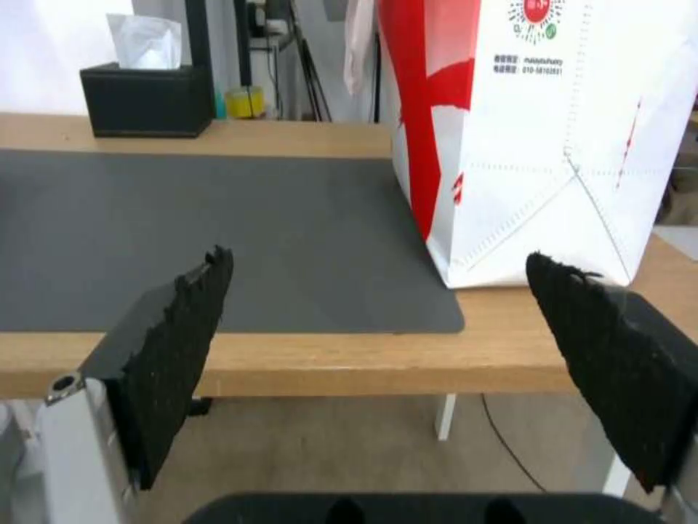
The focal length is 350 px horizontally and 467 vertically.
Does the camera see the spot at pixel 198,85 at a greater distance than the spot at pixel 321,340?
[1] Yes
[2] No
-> [1] Yes
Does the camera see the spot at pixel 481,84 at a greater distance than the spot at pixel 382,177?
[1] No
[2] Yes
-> [1] No
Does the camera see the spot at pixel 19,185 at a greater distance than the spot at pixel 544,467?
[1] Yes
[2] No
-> [2] No
